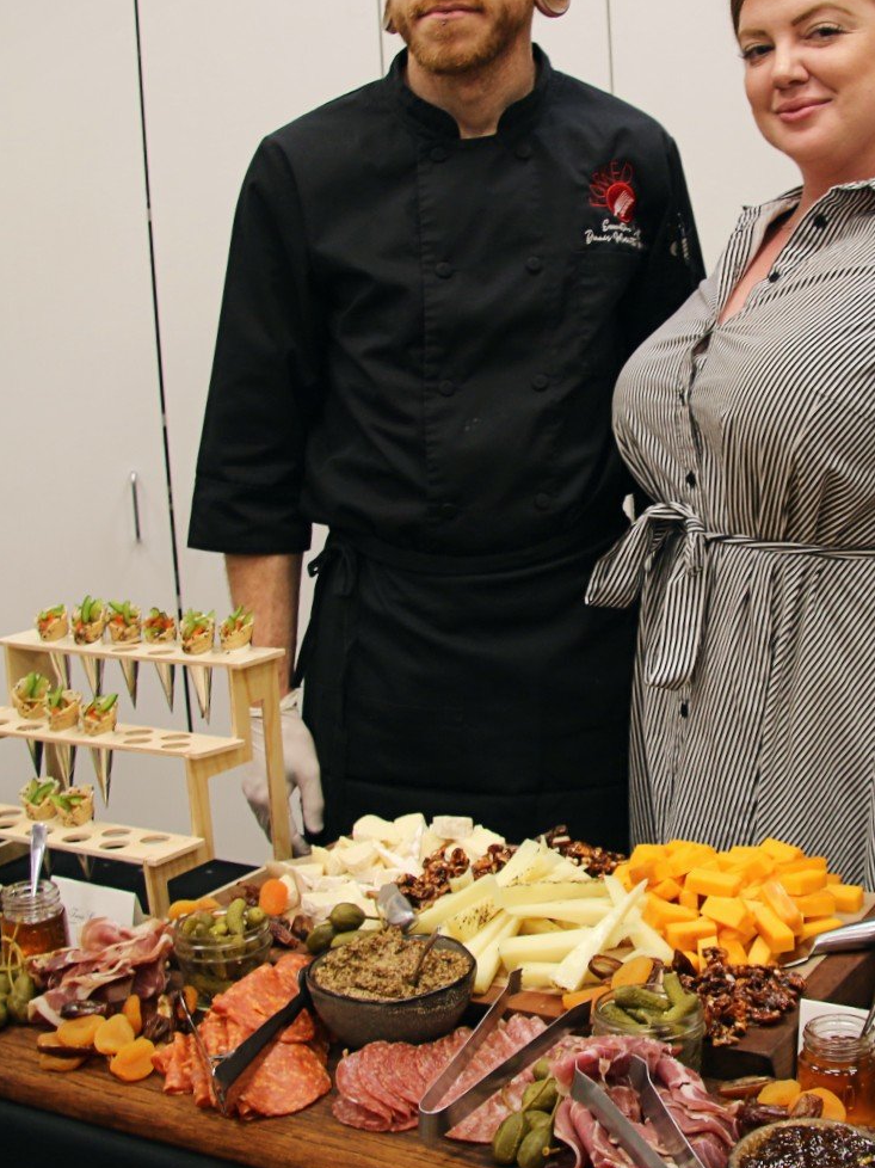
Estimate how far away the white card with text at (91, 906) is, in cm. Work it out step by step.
Edges: (66, 918), (137, 897)
Actual size ≈ 7.8 cm
Apparent size = √((137 − 66)² + (918 − 897)²) = 74 px
Focal length ≈ 1490 px
Distance from the camera = focal length × actual size ÷ apparent size = 1490 × 7.8 ÷ 74 = 157.1 cm
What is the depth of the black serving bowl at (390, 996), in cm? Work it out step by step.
Edges: (304, 981), (474, 981)
Actual size ≈ 15.0 cm
Apparent size = 474 − 304 = 170 px
Distance from the camera = focal length × actual size ÷ apparent size = 1490 × 15.0 ÷ 170 = 131.5 cm
